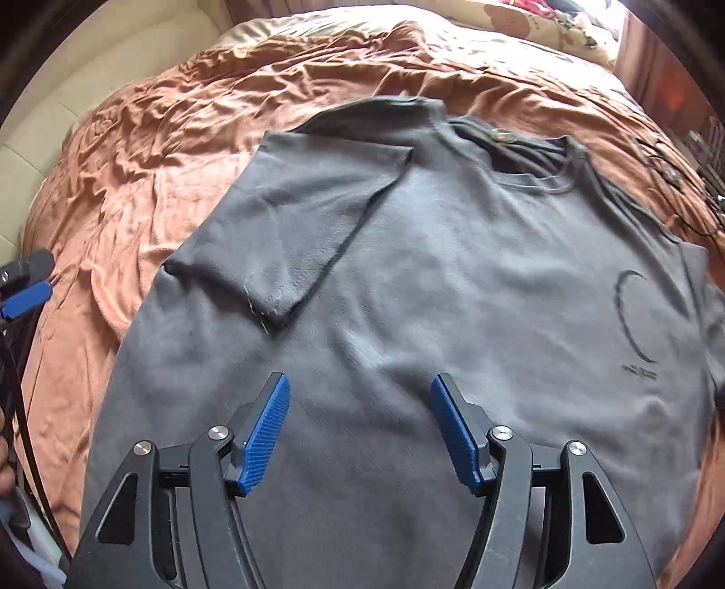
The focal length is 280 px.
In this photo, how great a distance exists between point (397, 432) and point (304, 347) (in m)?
0.09

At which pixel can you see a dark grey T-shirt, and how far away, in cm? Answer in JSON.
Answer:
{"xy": [453, 281], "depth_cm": 21.8}

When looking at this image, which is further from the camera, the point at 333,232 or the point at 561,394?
the point at 333,232

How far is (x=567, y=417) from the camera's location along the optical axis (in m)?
0.15

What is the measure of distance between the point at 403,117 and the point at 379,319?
0.750 feet

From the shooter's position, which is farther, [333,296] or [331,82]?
[331,82]

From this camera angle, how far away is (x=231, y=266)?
23.0cm

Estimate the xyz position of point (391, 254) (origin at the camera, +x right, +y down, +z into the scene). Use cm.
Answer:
(2.7, -4.1, 23.1)

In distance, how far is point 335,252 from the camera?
236 millimetres

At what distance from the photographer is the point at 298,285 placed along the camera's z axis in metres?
0.23

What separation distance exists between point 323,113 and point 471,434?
1.113 ft

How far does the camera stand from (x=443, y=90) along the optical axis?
0.28 meters

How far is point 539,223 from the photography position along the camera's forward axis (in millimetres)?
225

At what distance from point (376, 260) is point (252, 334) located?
4.57 inches

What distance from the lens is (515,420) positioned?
0.16m

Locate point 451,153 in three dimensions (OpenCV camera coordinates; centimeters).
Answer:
(9.9, -16.2, 26.0)

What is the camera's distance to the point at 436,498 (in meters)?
0.14

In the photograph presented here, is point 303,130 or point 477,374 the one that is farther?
point 303,130

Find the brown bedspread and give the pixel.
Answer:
(136,150)
